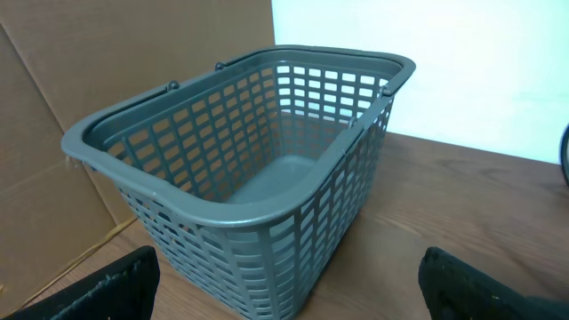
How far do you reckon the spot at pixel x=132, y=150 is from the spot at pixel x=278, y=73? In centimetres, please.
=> ~33.1 cm.
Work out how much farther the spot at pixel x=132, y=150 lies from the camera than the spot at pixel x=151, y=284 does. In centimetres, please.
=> ~28.3 cm.
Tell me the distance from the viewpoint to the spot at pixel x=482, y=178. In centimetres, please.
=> ~62.6 cm.
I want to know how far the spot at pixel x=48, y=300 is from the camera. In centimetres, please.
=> ~6.1 cm.
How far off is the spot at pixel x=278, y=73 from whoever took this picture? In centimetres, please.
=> ~59.3 cm.
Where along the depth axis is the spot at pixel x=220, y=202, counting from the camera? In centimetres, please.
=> ~57.1 cm.
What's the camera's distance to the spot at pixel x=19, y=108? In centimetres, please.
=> ~38.4 cm.
